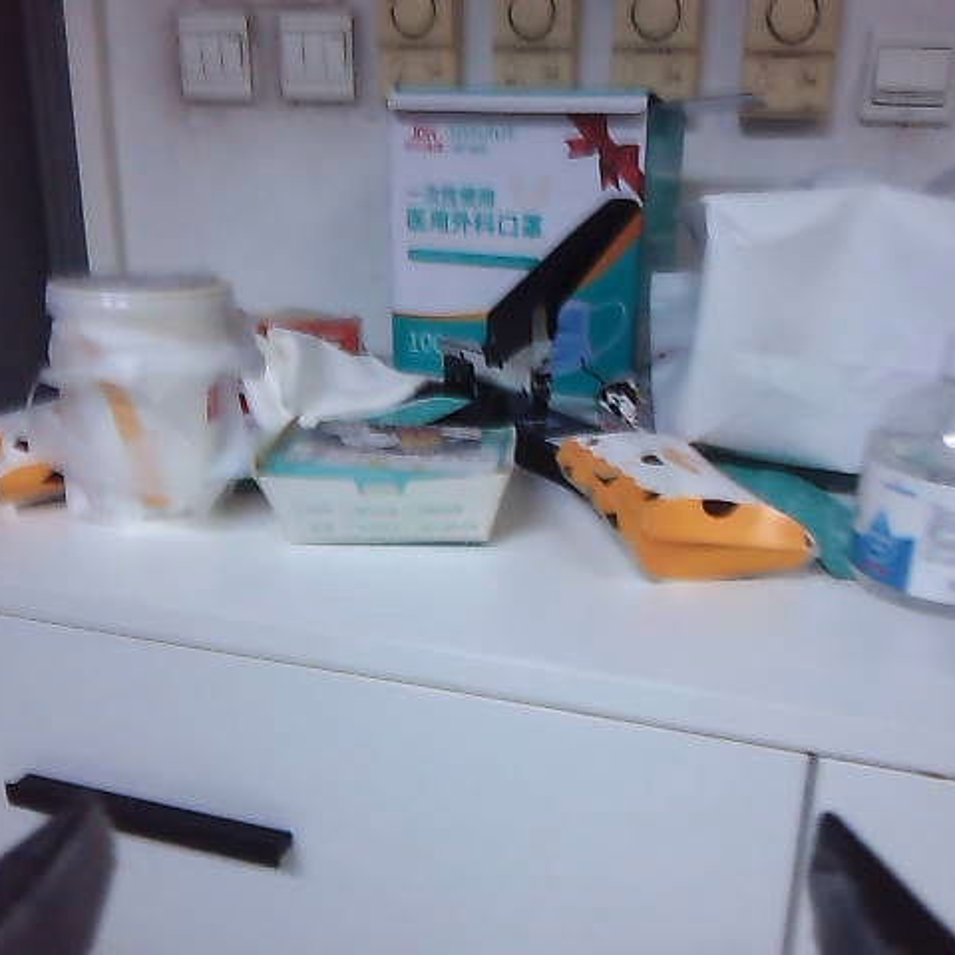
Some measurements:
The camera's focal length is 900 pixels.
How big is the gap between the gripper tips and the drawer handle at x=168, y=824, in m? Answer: 0.385 m, roughly.
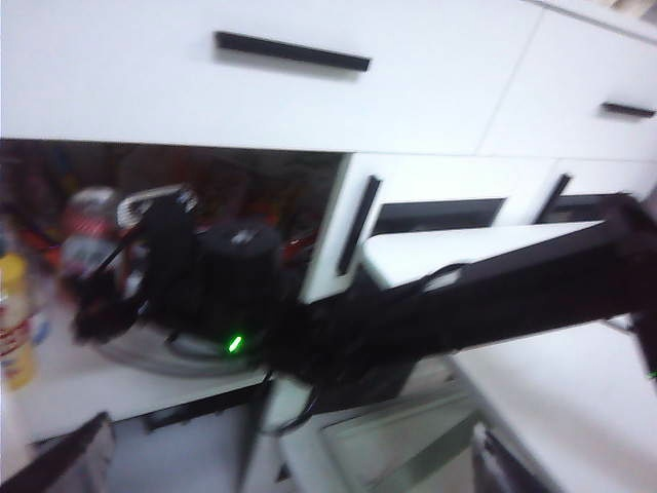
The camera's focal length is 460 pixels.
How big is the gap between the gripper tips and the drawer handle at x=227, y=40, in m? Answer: 0.343 m, roughly.
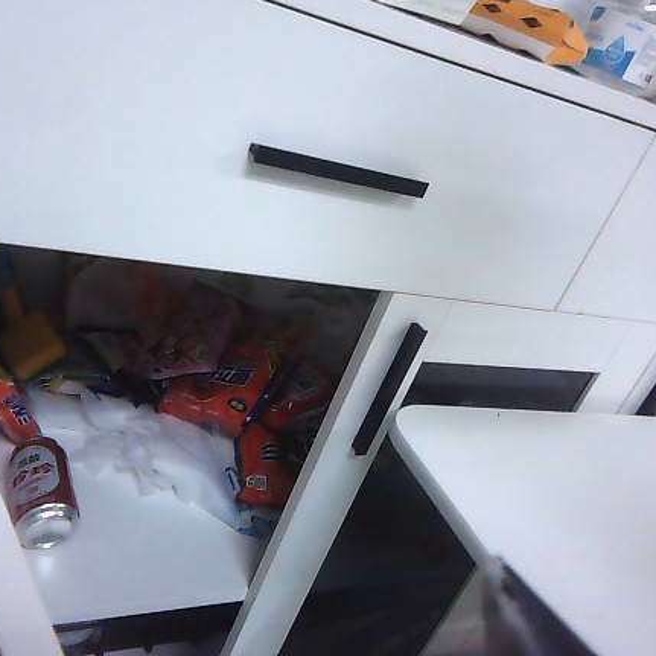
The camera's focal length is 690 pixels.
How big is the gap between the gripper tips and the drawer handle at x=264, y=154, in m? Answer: 0.390 m, roughly.
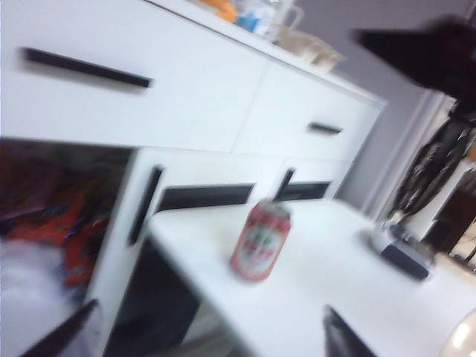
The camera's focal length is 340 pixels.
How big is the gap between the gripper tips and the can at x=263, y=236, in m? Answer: 0.378 m, roughly.
